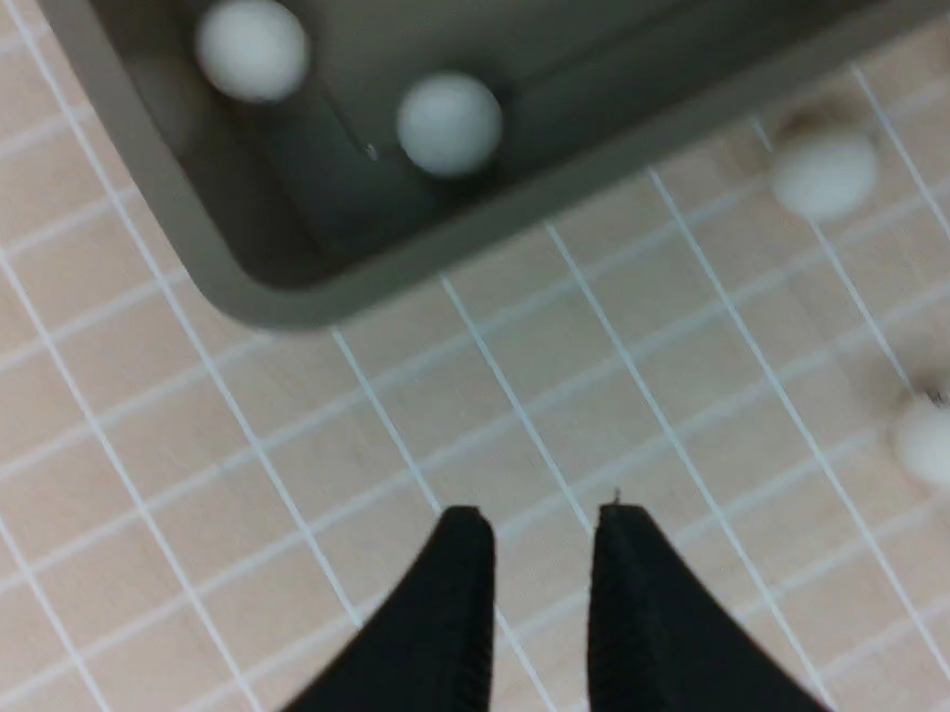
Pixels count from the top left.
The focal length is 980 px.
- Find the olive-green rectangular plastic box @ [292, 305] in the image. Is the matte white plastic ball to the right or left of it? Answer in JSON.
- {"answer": "right"}
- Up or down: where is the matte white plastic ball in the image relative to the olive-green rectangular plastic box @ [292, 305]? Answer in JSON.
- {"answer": "up"}
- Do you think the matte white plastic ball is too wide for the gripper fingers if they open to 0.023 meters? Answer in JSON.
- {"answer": true}
